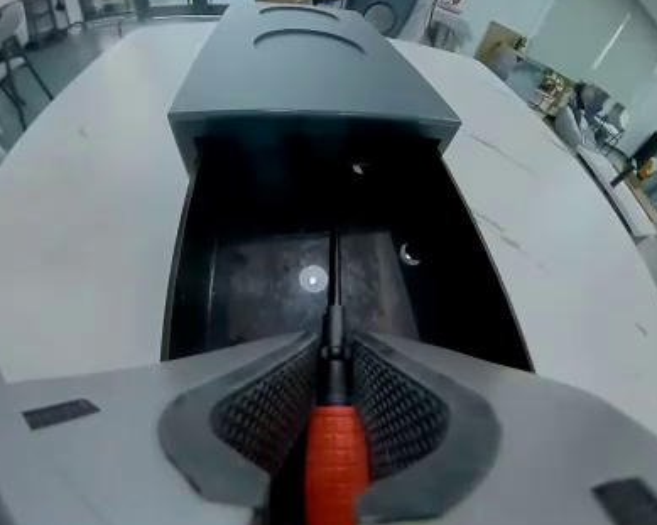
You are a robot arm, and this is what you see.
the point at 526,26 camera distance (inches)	70.0
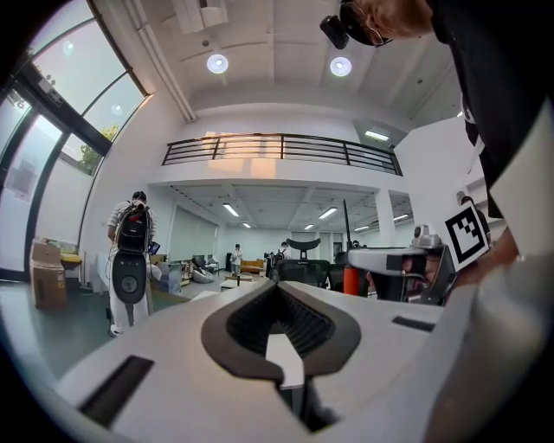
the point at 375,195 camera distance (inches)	99.7
